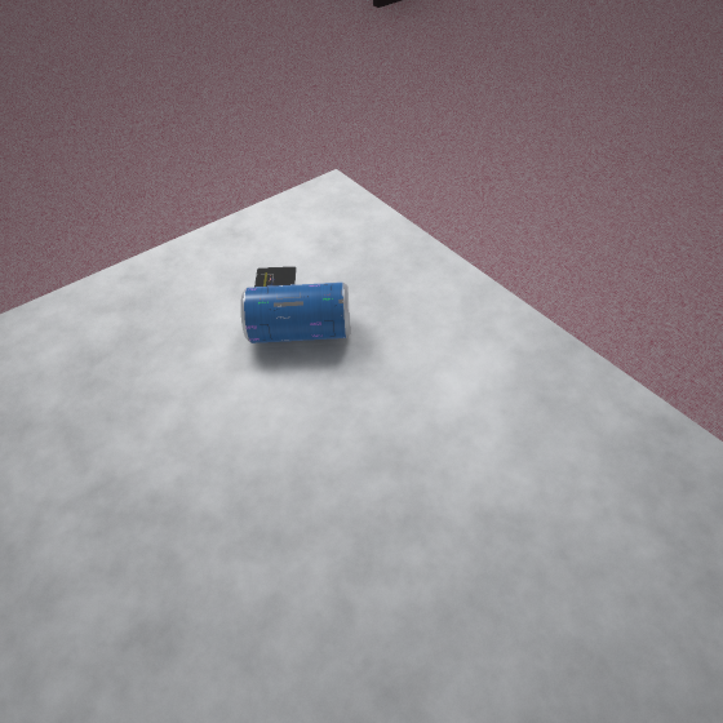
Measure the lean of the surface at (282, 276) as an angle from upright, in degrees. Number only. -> 90
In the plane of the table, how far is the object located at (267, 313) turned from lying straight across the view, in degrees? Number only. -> 2
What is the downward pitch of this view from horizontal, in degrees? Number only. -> 50
